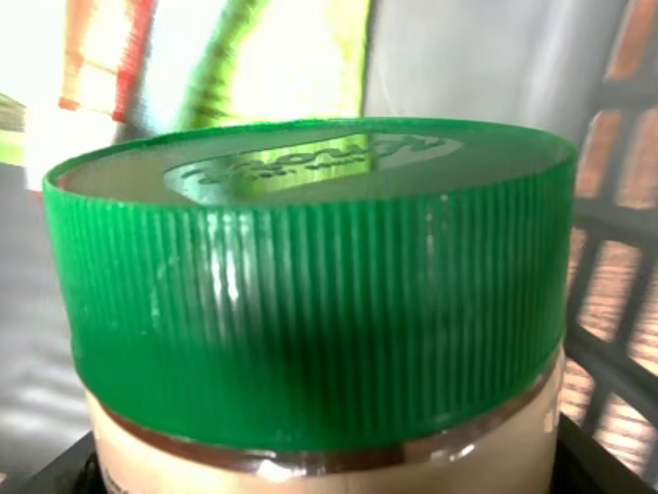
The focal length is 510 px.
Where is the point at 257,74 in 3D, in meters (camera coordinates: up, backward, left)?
(0.055, -0.164, 0.023)

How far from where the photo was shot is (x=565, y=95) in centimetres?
16.6

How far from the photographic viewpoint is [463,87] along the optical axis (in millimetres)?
172

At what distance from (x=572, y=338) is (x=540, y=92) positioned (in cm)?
8.1

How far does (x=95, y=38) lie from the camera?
13.1cm

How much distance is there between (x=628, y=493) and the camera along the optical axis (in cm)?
6.0

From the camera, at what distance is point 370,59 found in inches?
6.76

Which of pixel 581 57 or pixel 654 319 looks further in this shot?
pixel 581 57

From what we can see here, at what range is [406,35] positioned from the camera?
170mm

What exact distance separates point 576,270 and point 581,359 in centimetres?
2.7

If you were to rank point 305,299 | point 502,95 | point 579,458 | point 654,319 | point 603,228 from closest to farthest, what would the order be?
1. point 305,299
2. point 579,458
3. point 654,319
4. point 603,228
5. point 502,95

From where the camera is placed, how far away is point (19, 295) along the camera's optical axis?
0.199 m

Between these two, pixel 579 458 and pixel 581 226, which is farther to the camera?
pixel 581 226

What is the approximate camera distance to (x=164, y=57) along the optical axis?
0.458ft

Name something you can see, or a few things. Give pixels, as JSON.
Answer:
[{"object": "ribbed green screw lid", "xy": [306, 258]}]

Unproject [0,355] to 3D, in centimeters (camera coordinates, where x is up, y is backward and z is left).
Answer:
(-4.3, -20.4, 13.0)

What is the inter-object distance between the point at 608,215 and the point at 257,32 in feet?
0.386

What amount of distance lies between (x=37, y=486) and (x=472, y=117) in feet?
0.517
